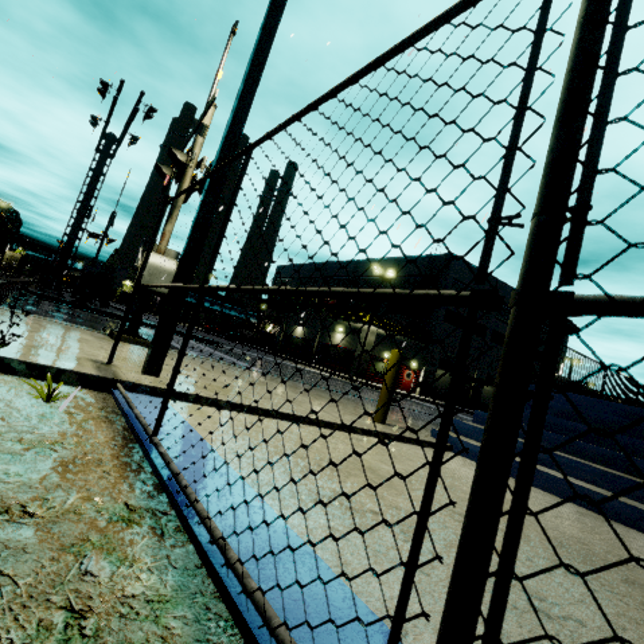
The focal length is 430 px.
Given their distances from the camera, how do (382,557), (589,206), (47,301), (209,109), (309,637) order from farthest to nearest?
(47,301), (209,109), (382,557), (309,637), (589,206)

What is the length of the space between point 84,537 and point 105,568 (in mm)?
211

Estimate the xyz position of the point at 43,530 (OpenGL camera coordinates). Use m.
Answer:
(-0.99, -0.74, -1.61)

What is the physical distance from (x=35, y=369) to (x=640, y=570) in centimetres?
502

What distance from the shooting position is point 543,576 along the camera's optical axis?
248 cm

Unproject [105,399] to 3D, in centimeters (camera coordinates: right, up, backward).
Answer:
(-189, -67, -385)

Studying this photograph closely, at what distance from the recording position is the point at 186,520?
192cm

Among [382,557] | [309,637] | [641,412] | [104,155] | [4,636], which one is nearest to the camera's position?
[4,636]

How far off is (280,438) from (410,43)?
338 centimetres

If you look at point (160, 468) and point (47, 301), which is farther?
point (47, 301)

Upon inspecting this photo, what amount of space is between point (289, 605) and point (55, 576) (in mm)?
737

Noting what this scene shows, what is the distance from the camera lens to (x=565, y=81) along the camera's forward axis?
3.11ft

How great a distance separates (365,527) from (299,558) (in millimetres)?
681

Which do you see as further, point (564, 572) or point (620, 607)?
point (564, 572)

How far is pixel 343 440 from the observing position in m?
5.02

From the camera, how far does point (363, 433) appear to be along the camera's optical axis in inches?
230

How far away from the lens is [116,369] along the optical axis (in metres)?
4.74

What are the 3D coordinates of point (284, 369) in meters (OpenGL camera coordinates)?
(-1.90, -2.34, -22.22)

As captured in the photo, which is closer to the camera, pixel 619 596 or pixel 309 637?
pixel 309 637

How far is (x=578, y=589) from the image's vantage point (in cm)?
242

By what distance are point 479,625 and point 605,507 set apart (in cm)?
426

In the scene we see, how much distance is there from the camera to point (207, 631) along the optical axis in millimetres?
1333

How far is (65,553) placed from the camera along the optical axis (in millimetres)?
1510
